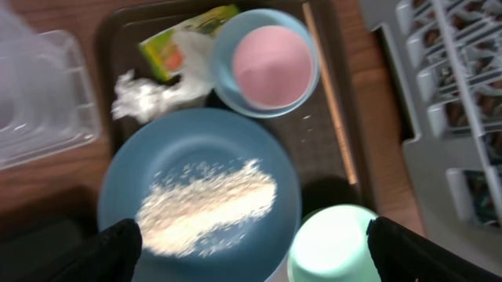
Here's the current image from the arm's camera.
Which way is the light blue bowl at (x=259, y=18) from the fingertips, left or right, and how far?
right: 0.7cm
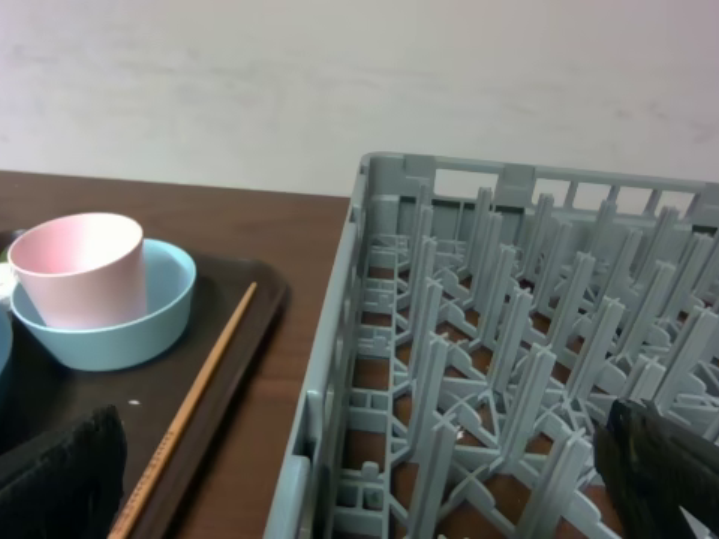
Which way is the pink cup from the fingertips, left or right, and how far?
left: 16.4cm
